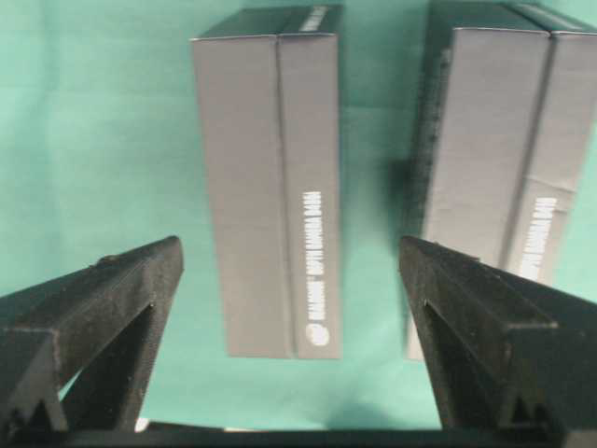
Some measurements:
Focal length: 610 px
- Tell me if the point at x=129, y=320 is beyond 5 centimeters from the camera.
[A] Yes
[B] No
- A
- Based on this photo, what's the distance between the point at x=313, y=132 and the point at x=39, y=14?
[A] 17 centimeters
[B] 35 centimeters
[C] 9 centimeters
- A
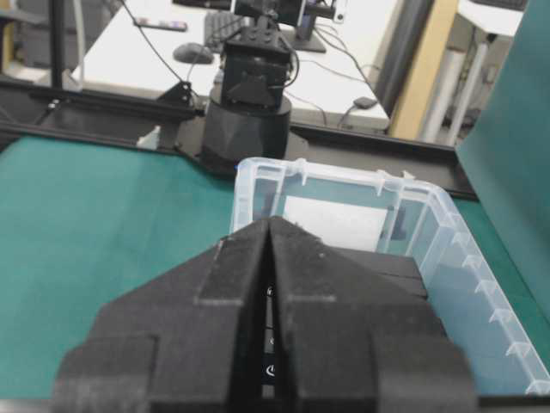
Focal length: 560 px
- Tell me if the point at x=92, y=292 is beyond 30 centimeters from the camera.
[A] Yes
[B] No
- A
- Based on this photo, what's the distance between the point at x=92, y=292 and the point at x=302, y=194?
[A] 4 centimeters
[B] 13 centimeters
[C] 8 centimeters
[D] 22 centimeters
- D
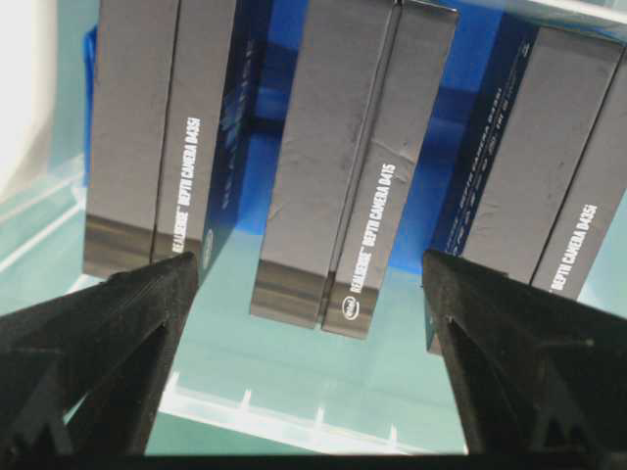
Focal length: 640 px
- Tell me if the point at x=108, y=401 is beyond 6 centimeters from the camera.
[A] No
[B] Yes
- B
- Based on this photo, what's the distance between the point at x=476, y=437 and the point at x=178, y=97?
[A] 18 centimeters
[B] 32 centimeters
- A
